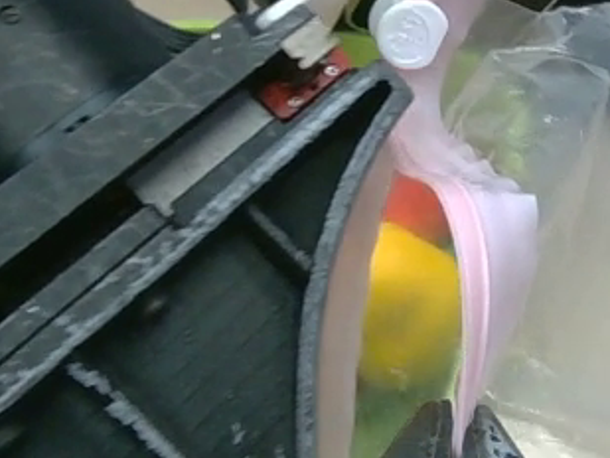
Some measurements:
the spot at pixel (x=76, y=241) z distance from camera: 15 cm
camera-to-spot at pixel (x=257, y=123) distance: 16 cm
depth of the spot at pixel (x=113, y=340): 15 cm
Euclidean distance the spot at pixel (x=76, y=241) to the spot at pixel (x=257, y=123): 4 cm
